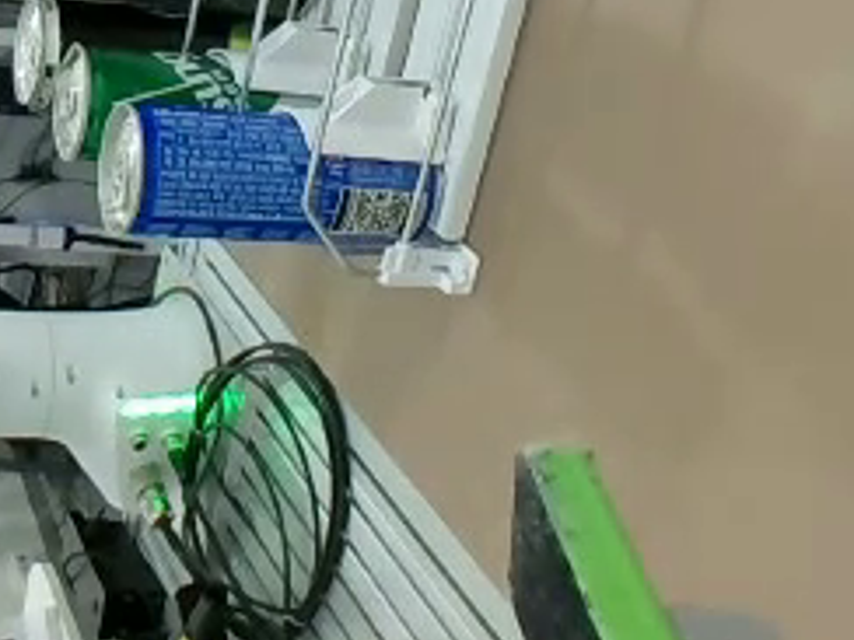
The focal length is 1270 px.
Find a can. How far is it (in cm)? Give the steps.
Pixel: (187, 169)
Endpoints: (99, 166), (438, 184)
Span in pixels = sqrt((438 - 99)^2 + (184 - 166)^2) = 339 px
True span: about 13.8 cm
Distance from the camera = focal length * true span / span in pixels = 1270 * 13.8 / 339 = 51.7 cm
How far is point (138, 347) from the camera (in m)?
1.094
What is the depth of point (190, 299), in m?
1.164
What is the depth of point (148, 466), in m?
1.085
